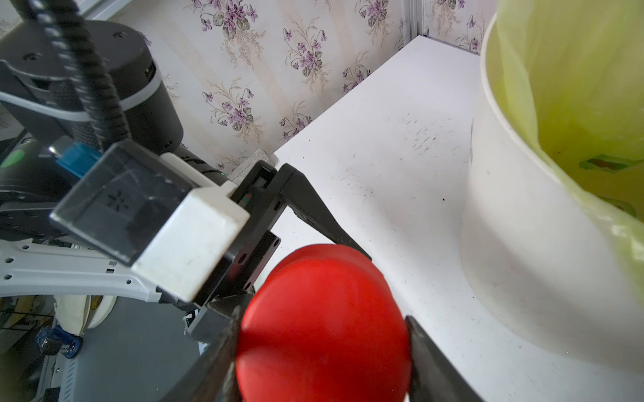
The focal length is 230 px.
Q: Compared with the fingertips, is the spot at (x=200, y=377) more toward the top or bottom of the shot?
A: bottom
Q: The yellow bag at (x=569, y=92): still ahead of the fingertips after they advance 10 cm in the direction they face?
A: yes
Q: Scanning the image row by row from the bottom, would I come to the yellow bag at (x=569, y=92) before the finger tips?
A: no
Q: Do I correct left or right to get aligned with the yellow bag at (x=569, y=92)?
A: right
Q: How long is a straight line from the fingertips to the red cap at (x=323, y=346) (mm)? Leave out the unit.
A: 17
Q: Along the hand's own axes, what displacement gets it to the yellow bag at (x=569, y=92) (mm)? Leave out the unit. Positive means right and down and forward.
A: (235, -77, 178)
